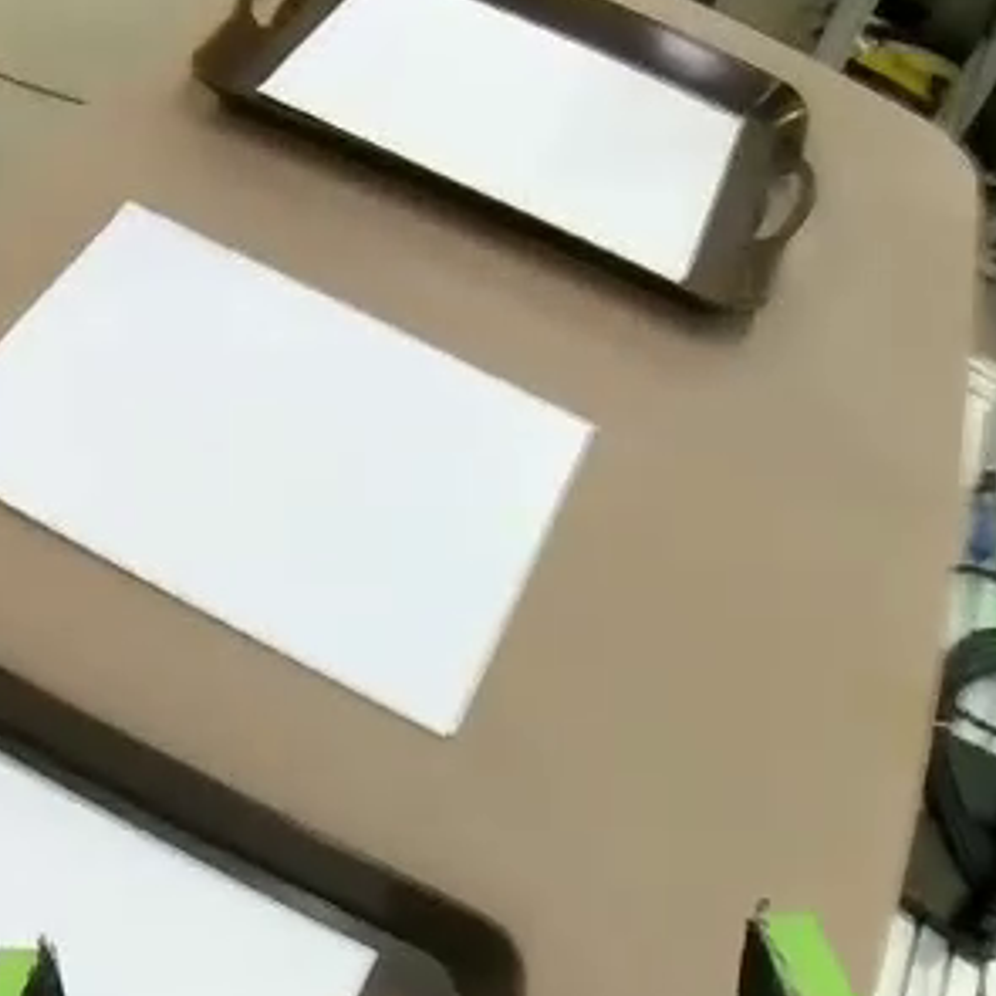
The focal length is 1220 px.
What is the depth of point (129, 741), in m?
0.499
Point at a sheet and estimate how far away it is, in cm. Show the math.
Position in the image: (261, 457)
Opposite edges: (12, 328), (525, 585)
Span in pixels = √((525 - 12)² + (585 - 328)²) = 574 px
True span ≈ 30.1 cm
Distance = focal length × true span / span in pixels = 1220 × 30.1 / 574 = 64.0 cm
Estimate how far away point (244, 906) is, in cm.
49.1
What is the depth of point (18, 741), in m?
0.508
